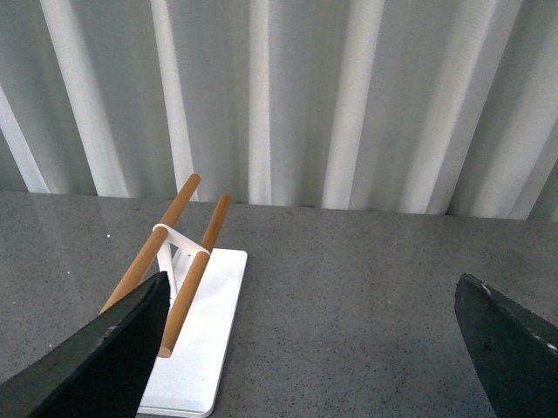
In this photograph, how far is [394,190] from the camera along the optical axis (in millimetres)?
710

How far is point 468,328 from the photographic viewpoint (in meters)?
0.094

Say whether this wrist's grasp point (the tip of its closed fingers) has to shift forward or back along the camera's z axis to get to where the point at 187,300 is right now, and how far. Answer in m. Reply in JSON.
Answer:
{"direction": "forward", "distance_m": 0.214}

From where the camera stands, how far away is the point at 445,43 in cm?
54.0

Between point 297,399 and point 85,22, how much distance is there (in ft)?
1.958

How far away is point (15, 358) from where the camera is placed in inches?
15.21

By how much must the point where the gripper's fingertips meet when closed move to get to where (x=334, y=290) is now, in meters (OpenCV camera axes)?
(0.070, 0.088, 0.396)

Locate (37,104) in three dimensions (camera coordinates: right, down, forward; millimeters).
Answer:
(-436, -199, 621)

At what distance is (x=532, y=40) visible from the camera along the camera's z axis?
0.531m

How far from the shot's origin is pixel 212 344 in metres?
0.409

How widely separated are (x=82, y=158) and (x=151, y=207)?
0.582 ft

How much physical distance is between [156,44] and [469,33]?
483 mm

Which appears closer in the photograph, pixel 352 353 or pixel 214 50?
pixel 352 353

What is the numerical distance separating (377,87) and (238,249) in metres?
0.348

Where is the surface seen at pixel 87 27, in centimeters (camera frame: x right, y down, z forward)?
(-29.2, -28.5, 52.6)

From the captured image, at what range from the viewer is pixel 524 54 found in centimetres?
54.3

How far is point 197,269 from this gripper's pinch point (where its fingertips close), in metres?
0.271

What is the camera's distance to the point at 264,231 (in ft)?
2.046

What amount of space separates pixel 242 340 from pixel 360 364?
0.458 ft

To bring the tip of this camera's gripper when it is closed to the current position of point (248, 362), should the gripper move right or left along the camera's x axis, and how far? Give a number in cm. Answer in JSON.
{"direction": "left", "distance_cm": 4.4}

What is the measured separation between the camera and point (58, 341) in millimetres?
406

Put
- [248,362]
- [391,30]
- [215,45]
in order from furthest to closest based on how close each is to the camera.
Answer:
[215,45]
[391,30]
[248,362]

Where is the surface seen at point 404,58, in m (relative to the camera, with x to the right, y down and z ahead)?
(0.203, -0.251, 0.557)

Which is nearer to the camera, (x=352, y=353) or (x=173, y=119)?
(x=352, y=353)

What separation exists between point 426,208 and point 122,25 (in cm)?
62.9

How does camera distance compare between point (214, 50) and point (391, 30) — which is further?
point (214, 50)

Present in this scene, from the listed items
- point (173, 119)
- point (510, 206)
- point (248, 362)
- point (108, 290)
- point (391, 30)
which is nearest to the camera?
point (248, 362)
